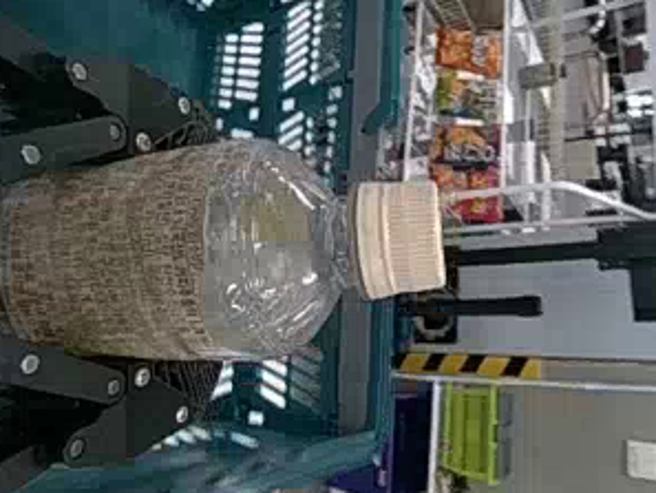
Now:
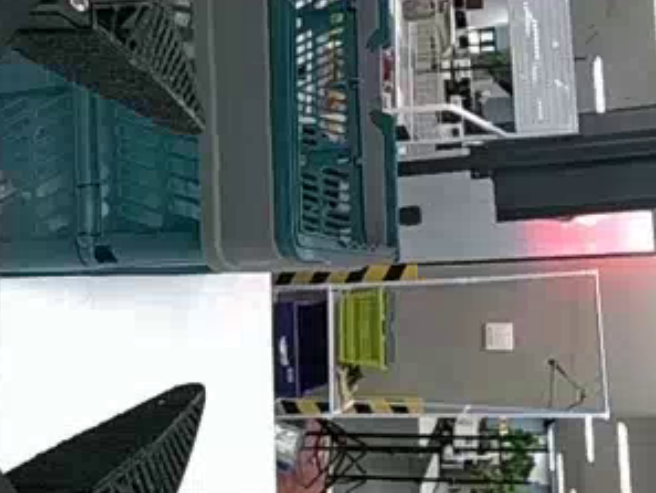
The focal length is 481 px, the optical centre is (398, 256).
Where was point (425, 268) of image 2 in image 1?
[553, 364]
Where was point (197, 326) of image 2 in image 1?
hidden
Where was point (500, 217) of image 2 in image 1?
[639, 317]
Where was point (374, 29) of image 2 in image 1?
[374, 105]
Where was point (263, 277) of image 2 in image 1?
hidden
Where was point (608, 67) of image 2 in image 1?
out of view
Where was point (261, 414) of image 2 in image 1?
out of view
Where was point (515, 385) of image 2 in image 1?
out of view
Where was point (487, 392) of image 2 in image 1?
out of view
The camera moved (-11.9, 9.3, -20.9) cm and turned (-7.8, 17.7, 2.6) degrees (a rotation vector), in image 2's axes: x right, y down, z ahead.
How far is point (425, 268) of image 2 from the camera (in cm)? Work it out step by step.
Same point in image 1: (553, 364)
Lens distortion: small
With the camera's turn undone = (553, 364) rotated by (7.8, -17.7, -2.6) degrees = (401, 289)
Shift in x = 401 − 425 = -24 px
Pixels from centre = 401 − 398 = 3 px
Depth = (focal length × move right − pixels from centre × move ahead) / shift = (481 × (-11.9) − 3 × (-20.9)) / (-24) = (-5723.9 − (-62.7)) / (-24) = -5661.2 / (-24) = 235.9 cm
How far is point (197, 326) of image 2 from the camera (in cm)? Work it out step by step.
Same point in image 1: hidden, so can't triangulate
Depth ≈ 61.0 cm
